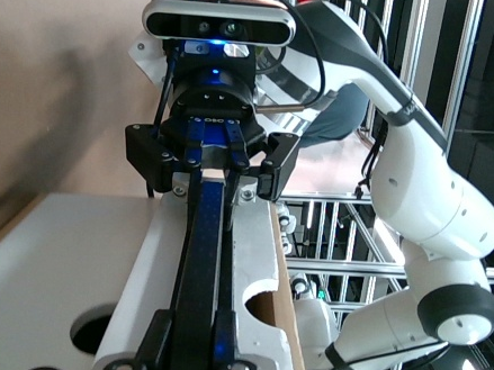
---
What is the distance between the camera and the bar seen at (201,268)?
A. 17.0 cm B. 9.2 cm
A
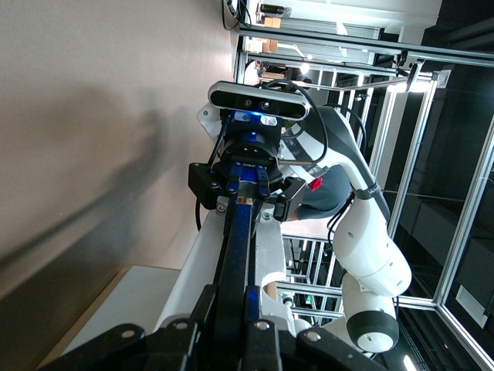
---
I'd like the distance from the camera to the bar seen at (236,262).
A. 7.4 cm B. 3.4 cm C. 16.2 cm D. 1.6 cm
C
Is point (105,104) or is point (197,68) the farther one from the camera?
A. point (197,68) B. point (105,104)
A
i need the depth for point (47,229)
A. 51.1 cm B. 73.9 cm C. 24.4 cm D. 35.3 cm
C
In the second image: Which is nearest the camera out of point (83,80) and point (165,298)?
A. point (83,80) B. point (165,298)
A
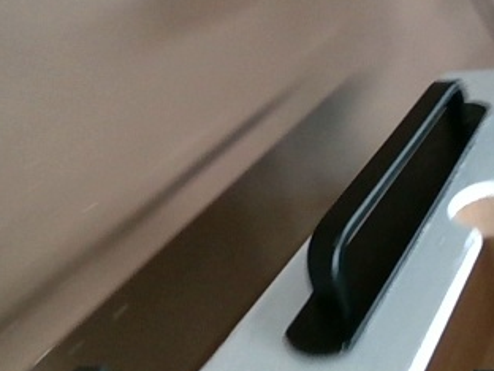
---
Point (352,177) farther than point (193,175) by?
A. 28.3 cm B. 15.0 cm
B
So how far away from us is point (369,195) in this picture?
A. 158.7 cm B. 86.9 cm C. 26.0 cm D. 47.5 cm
C
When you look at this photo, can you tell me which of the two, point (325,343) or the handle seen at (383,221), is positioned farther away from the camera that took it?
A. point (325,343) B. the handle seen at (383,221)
B
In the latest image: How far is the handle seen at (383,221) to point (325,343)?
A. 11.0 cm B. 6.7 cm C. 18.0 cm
B
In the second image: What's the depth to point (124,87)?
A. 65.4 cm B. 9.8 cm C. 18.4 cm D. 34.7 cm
D
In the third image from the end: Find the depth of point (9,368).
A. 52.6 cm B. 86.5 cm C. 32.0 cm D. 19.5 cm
D
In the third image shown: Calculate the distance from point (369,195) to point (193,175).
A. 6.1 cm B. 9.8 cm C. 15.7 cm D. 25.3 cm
C
